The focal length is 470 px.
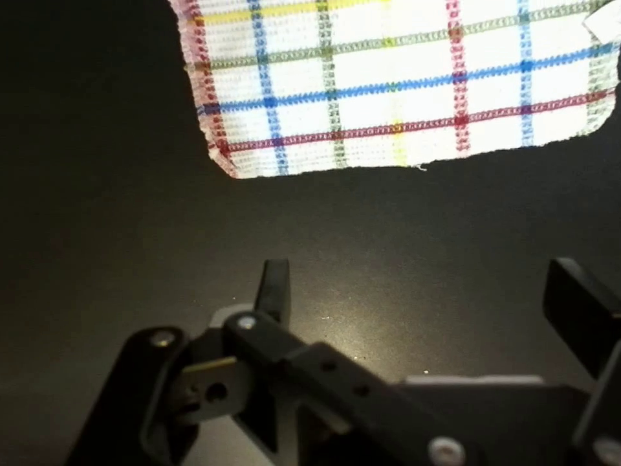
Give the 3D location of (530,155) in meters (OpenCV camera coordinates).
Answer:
(0.159, -0.056, 0.336)

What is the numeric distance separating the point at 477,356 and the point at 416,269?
11.0 centimetres

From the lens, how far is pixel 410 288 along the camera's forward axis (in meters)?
0.396

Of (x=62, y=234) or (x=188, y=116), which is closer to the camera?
(x=188, y=116)

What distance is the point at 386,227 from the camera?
371 millimetres

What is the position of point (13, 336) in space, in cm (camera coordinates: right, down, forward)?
(-27.6, 9.6, 45.6)

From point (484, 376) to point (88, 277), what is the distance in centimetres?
36.4

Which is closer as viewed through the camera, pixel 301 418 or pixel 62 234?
pixel 301 418

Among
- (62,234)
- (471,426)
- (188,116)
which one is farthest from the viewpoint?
(62,234)

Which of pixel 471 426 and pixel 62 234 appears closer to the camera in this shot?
pixel 471 426

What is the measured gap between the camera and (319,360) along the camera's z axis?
9.4 cm

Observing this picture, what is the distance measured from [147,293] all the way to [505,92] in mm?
327

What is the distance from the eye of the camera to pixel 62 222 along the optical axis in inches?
15.53

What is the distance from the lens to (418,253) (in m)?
0.380

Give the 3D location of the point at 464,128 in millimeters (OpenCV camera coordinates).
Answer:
(108, -73, 329)

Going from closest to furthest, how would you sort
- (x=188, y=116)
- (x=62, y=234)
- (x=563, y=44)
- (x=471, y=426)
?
1. (x=471, y=426)
2. (x=563, y=44)
3. (x=188, y=116)
4. (x=62, y=234)

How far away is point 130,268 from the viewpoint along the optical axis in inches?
16.11

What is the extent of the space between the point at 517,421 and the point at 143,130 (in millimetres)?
329

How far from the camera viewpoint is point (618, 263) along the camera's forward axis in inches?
14.62

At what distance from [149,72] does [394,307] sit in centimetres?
26.4

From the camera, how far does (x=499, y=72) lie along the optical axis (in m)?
0.309

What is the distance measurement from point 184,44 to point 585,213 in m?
0.314

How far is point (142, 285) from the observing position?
416 millimetres
